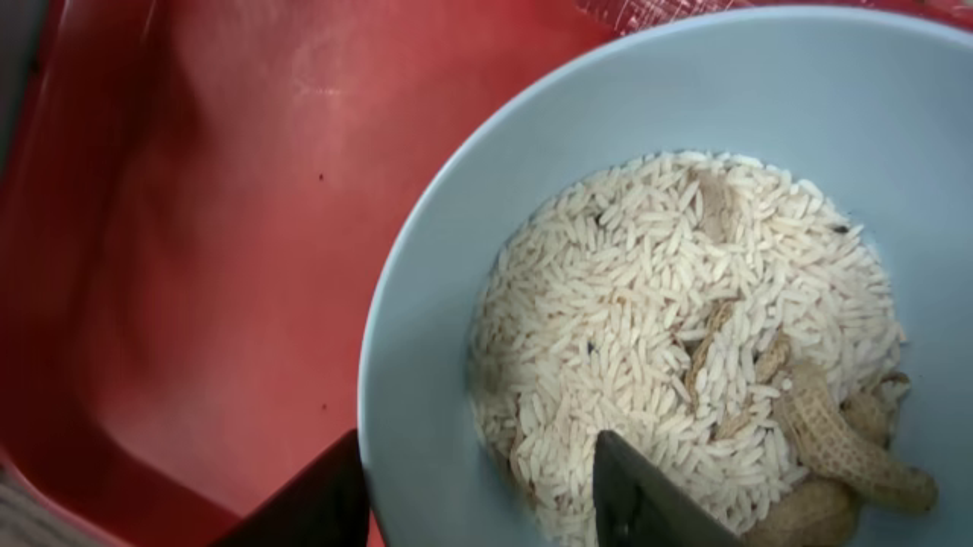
> How would you describe where the light blue bowl seen at x=826, y=90 is, relative to the fingers, on all three gripper axes?
(1) left by 5.5 cm; up by 6.5 cm; forward by 1.2 cm
(2) right by 5.5 cm; up by 6.5 cm; forward by 1.2 cm
(3) right by 5.5 cm; down by 6.5 cm; forward by 1.2 cm
(4) left by 5.5 cm; down by 6.5 cm; forward by 1.2 cm
(2) right by 5.5 cm; up by 6.5 cm; forward by 1.2 cm
